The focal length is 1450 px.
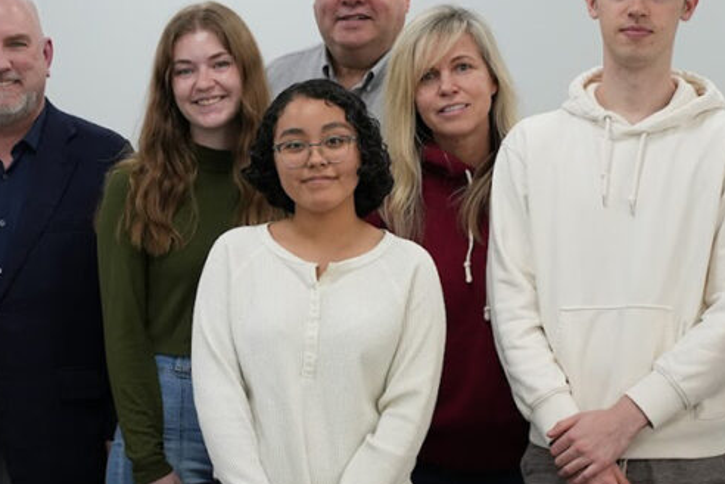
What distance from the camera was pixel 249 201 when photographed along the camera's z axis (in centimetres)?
319

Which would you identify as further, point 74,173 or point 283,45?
point 283,45

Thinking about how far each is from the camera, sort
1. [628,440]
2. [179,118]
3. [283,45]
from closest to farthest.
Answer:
[628,440] < [179,118] < [283,45]

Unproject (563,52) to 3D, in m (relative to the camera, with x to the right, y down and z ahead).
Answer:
(0.72, -0.68, 5.21)

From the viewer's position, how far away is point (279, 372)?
2723mm

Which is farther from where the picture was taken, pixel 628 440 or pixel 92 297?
pixel 92 297

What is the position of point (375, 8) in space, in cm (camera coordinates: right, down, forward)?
(3, -55, 342)

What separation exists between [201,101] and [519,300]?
90 cm

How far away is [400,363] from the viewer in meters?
2.77

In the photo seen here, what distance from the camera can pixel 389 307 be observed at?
108 inches

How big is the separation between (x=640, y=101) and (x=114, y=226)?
1.18 metres

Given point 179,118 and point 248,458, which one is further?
point 179,118

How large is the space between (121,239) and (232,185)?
0.28 metres

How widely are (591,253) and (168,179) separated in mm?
1004

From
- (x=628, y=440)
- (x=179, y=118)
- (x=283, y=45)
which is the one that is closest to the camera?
(x=628, y=440)

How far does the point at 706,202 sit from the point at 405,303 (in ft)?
1.93

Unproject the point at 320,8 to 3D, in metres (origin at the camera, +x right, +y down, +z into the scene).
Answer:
(-0.10, -0.56, 3.52)

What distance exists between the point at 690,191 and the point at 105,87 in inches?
169

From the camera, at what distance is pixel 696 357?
2.58m

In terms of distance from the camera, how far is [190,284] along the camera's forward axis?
3165 mm

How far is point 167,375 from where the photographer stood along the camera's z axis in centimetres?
315

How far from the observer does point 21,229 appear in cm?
337

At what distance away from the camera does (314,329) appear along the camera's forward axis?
272 centimetres
